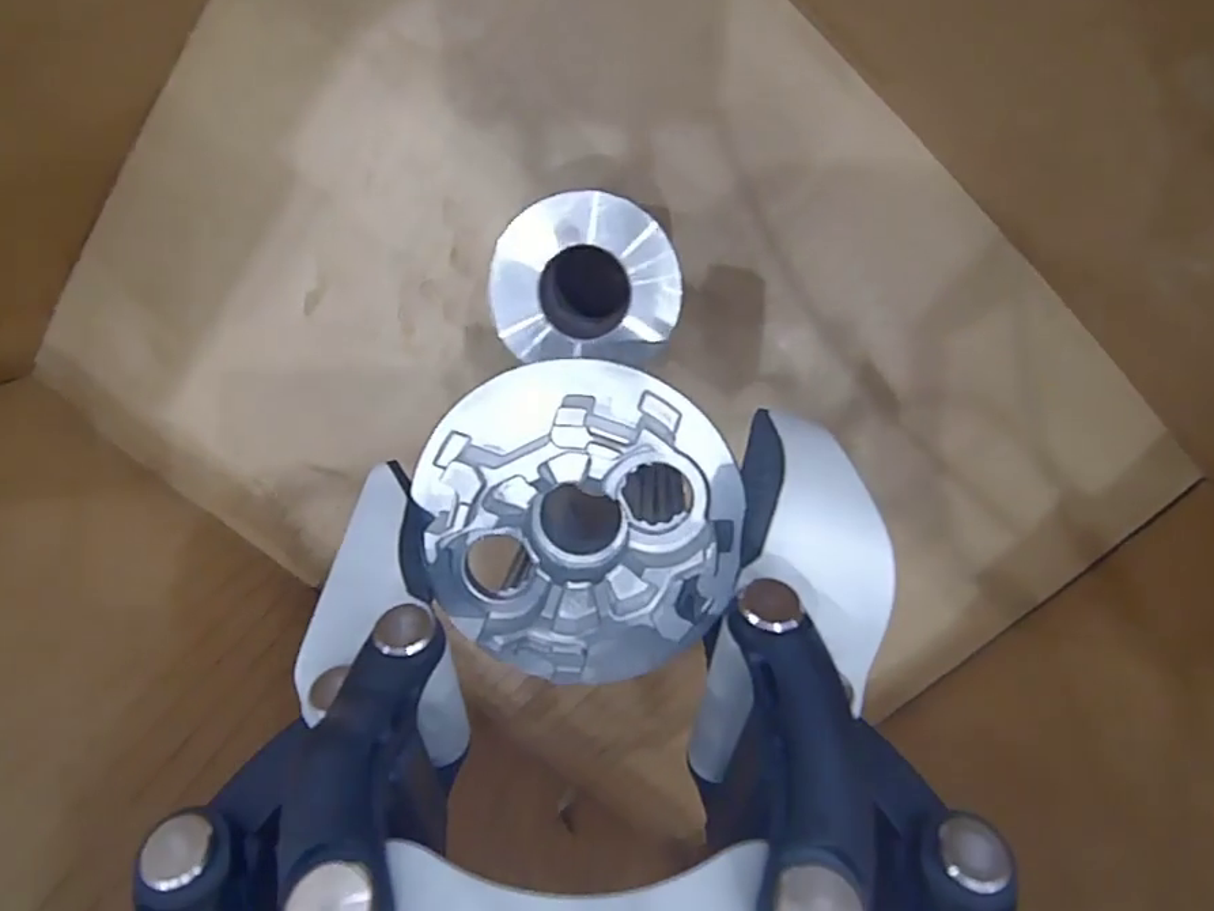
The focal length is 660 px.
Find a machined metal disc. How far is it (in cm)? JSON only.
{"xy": [570, 549], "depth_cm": 10.9}
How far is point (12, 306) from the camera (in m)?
0.176
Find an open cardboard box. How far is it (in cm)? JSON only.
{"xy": [27, 60], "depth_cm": 12.8}
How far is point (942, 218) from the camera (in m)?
0.166
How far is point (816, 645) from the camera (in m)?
0.078
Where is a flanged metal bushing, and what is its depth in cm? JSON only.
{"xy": [587, 287], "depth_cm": 13.9}
